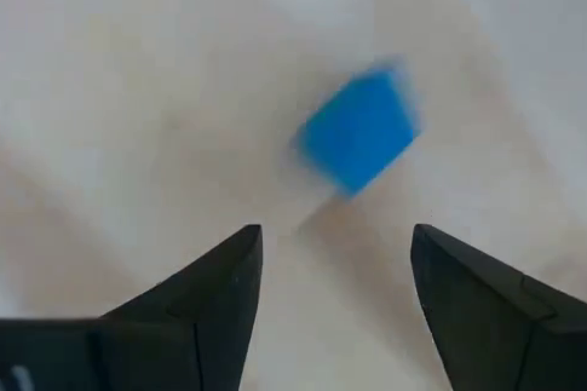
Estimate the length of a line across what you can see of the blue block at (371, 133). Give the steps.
Actual size ≈ 2.9 cm
Edge pixels: (334, 93), (395, 159)
Apparent size = √((395 - 334)² + (159 - 93)²) = 90 px
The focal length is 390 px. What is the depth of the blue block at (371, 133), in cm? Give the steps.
Depth = focal length × actual size / apparent size = 390 × 2.9 / 90 = 12.6 cm
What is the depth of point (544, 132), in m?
0.14
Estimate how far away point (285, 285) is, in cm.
14.4
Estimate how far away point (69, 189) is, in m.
0.13
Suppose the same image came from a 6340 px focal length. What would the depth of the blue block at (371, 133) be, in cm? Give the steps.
Depth = focal length × actual size / apparent size = 6340 × 2.9 / 90 = 204.3 cm
